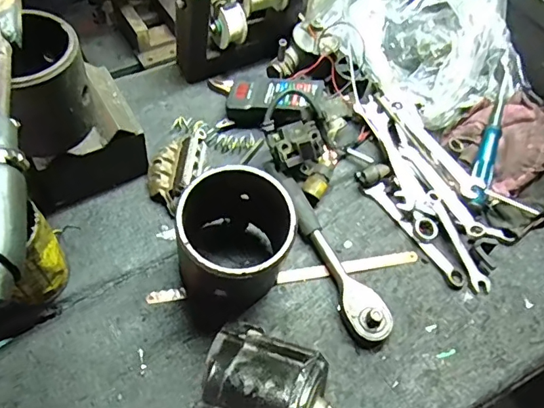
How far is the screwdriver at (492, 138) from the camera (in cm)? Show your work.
Edges: (505, 69), (475, 205)
Actual size across the line of sight ≈ 16.9 cm
Apparent size = √((505 - 475)² + (205 - 69)²) = 139 px
Focal length ≈ 480 px
Depth = focal length · actual size / apparent size = 480 · 16.9 / 139 = 58.4 cm
